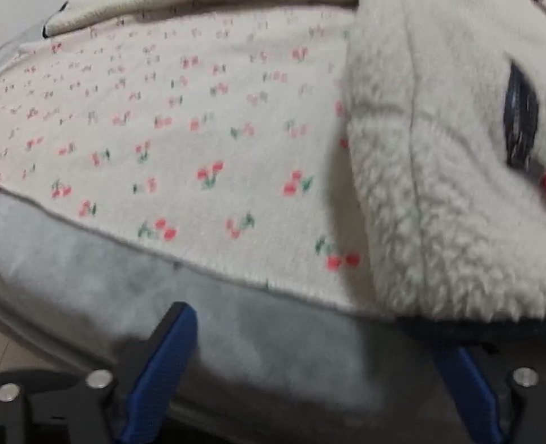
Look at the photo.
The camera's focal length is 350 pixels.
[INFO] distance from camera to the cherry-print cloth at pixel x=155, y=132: 20.1 cm
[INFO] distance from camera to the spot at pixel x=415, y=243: 9.6 cm
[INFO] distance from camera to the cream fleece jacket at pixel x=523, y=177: 11.7 cm
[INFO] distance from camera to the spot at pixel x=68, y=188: 17.7 cm
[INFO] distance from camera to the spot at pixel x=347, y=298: 12.7 cm
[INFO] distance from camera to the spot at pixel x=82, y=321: 14.2 cm
